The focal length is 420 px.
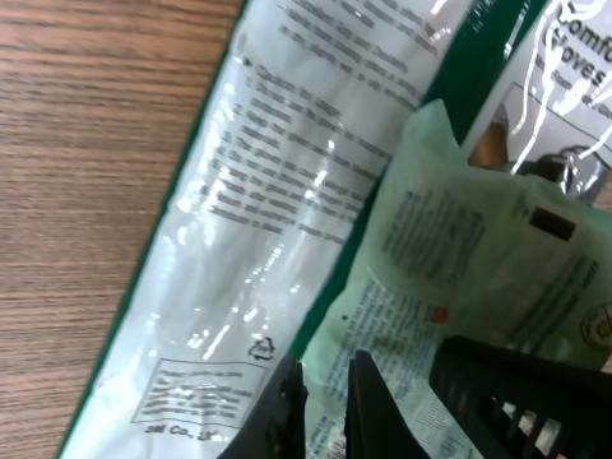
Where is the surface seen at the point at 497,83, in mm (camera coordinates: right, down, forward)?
(57, -44, 120)

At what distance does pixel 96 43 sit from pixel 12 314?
0.255ft

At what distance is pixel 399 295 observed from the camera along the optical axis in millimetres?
112

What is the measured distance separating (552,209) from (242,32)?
0.297 ft

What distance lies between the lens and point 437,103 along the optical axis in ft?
0.369

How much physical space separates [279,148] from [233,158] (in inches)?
0.50

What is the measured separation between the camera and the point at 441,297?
0.111m

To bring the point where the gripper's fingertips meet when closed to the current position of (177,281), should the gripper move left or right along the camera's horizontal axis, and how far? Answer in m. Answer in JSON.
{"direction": "left", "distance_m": 0.041}

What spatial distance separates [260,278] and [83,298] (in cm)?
5.1

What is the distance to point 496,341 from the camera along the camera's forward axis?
11.2 cm

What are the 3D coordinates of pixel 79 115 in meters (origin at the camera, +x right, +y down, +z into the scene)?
(-0.058, -0.029, 0.109)

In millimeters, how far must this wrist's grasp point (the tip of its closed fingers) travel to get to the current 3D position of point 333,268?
36

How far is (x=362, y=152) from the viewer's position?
0.115m

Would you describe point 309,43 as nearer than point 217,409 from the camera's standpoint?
Yes

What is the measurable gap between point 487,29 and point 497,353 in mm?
89

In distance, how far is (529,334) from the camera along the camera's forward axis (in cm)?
11.1

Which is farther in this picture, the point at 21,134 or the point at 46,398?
the point at 46,398

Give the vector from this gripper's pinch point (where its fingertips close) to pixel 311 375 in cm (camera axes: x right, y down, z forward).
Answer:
(-0.2, 0.9, 2.7)

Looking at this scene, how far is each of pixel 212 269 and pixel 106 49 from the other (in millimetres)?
63

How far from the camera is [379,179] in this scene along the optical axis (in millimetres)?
117

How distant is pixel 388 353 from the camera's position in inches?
4.54

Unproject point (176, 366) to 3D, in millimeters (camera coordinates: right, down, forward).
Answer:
(-40, 42, 129)

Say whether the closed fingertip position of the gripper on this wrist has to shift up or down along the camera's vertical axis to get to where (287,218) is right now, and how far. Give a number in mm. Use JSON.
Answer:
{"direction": "up", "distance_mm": 37}

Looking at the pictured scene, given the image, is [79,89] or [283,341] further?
[283,341]

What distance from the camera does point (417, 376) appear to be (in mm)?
117
